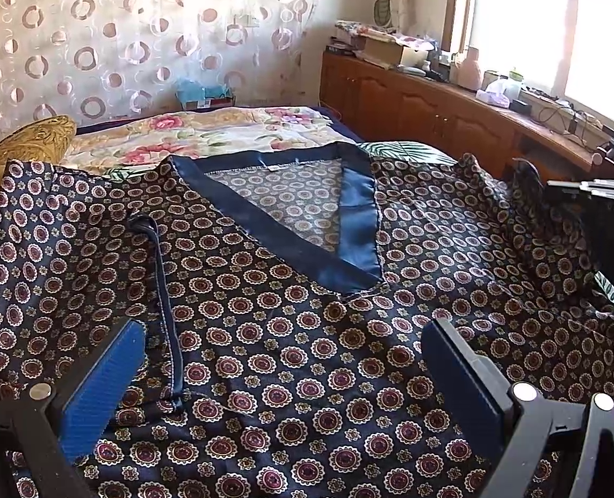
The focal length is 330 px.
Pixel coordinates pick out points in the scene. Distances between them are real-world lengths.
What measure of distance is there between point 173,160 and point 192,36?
178.8 cm

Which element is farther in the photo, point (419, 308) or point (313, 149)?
point (313, 149)

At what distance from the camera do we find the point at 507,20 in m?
1.251

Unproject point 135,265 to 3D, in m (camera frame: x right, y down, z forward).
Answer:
(-0.125, 0.014, 0.220)

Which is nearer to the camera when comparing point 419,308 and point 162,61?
point 419,308

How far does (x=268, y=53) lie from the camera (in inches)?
72.53

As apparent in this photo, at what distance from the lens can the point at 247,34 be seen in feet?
5.620

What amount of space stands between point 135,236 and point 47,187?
10.2 cm

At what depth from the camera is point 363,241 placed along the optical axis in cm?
28.0

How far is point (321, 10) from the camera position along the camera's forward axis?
1.798 meters

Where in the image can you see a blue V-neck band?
[279, 240]

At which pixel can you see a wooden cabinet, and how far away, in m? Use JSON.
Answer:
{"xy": [440, 122], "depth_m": 1.419}

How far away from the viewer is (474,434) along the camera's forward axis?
0.069 metres

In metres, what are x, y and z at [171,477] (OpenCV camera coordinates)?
(-0.061, 0.109, 0.119)

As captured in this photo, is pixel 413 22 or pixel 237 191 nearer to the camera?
pixel 237 191

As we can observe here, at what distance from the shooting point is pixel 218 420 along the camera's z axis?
0.488 feet

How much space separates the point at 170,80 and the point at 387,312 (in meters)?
1.996

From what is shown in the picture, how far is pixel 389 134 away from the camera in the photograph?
1744 mm

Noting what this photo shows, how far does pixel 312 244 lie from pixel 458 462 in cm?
19.4
